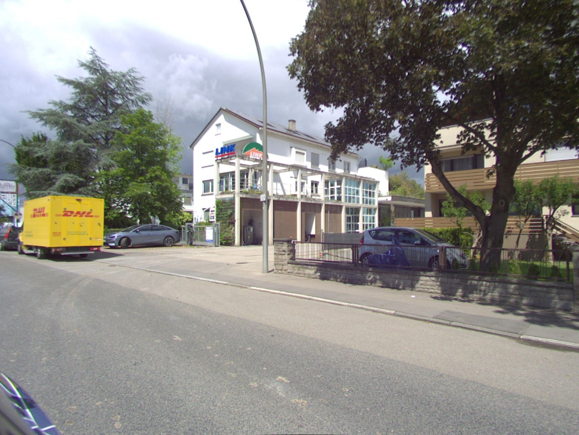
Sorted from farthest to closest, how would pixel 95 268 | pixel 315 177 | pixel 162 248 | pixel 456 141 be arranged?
pixel 315 177 → pixel 162 248 → pixel 95 268 → pixel 456 141

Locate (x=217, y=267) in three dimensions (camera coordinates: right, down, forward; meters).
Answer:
(-2.73, 1.87, 13.96)

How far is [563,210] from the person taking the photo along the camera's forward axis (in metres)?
17.6

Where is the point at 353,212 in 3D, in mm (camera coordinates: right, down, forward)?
(6968, -574, 38978)

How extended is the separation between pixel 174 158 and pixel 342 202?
58.7ft

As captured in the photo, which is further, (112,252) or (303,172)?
(303,172)

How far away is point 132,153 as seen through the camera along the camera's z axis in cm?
2678

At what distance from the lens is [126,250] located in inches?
934

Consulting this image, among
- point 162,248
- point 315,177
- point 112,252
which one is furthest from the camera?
point 315,177

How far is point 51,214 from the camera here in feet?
52.8

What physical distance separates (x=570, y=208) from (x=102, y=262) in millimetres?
22701

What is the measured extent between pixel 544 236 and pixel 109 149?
2846cm

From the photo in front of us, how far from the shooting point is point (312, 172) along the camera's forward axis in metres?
32.4

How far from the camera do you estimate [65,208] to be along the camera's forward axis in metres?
16.5

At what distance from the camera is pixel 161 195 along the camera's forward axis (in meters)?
28.5

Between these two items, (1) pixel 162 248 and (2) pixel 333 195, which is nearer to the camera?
(1) pixel 162 248

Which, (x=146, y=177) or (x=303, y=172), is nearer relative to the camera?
(x=146, y=177)

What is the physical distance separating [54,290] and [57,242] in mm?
8792

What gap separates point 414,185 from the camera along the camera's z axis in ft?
164

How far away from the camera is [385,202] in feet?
135

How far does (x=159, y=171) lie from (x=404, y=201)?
26.4 metres

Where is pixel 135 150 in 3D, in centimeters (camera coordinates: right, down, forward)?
(-1136, -484, 2732)

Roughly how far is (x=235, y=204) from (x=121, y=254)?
27.4 feet
